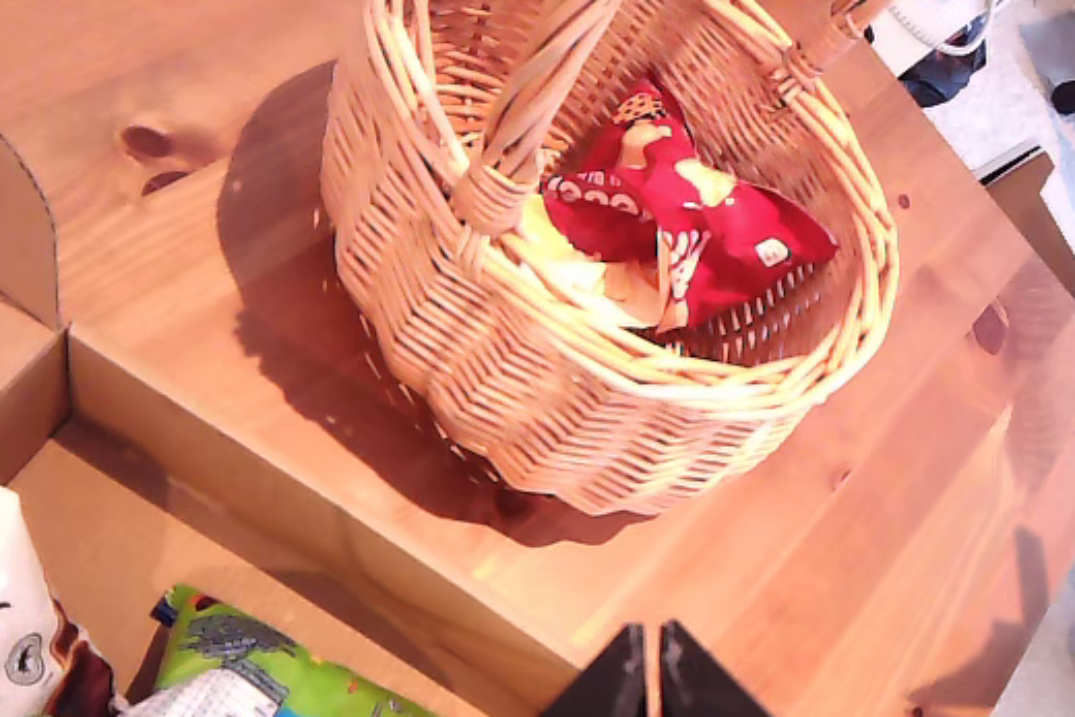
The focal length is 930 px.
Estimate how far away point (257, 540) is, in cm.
32.2
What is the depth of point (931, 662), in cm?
45.4
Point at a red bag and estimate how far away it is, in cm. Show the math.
Location: (693, 205)
Endpoints: (596, 137), (760, 297)
Span in the image = sqrt((760 - 596)^2 + (297 - 137)^2) = 229 px
True span ≈ 9.3 cm
Distance = focal length * true span / span in the image = 930 * 9.3 / 229 = 37.8 cm
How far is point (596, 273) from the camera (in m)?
0.371
